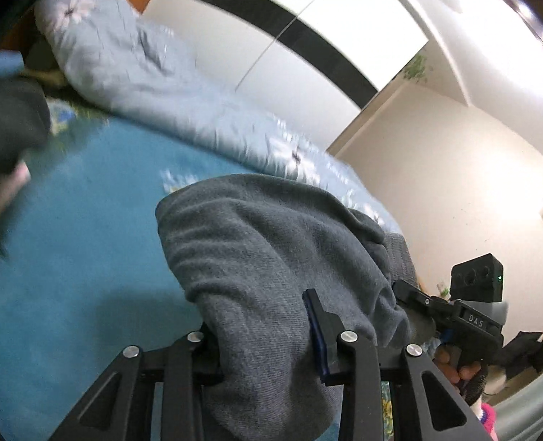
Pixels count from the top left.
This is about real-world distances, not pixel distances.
1. Estimate the distance that separates the spot at (272, 151) and the spot at (368, 346).
25.3 inches
2. Which is nearer to the camera, would you say: the spot at (185, 57) or the spot at (272, 151)?
the spot at (272, 151)
3. Camera distance of the spot at (446, 135)?
76.8 inches
4. When you look at this photo, can you tell me which of the two, the spot at (368, 346) or the spot at (158, 237), is positioned farther away from the camera that took it?
the spot at (158, 237)
5. What's the camera depth reading for the spot at (249, 389)?
2.4 inches
6. Estimate depth: the spot at (82, 224).
8.2 inches
